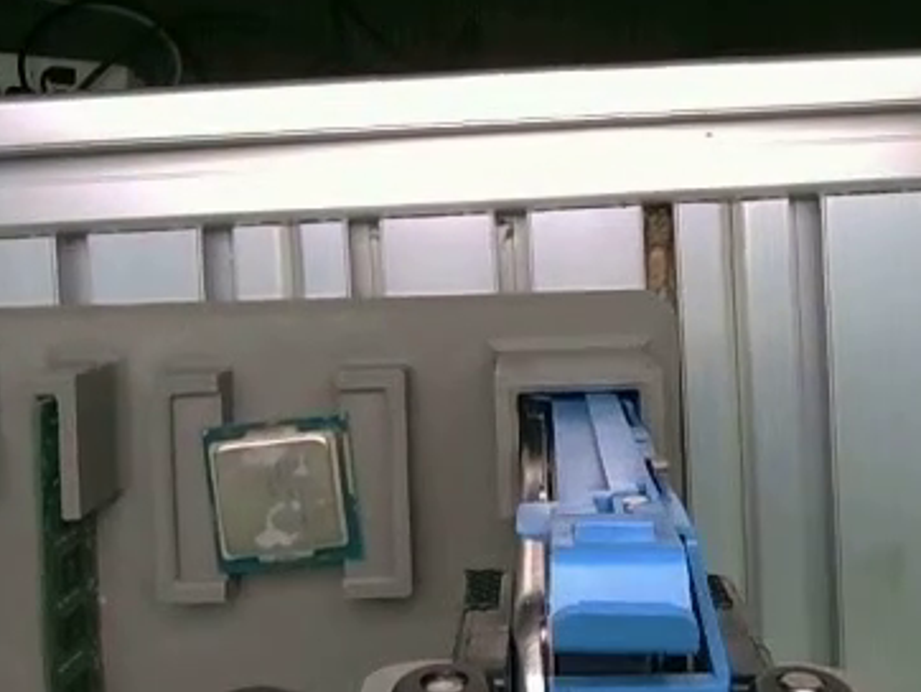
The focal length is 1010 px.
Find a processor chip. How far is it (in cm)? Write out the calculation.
Location: (281, 477)
Edge pixels: (274, 425), (289, 562)
Apparent size = √((289 - 274)² + (562 - 425)²) = 138 px
True size ≈ 3.5 cm
Depth = focal length · true size / apparent size = 1010 · 3.5 / 138 = 25.6 cm
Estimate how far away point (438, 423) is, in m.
0.27
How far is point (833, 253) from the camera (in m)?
0.28
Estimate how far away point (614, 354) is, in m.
0.25
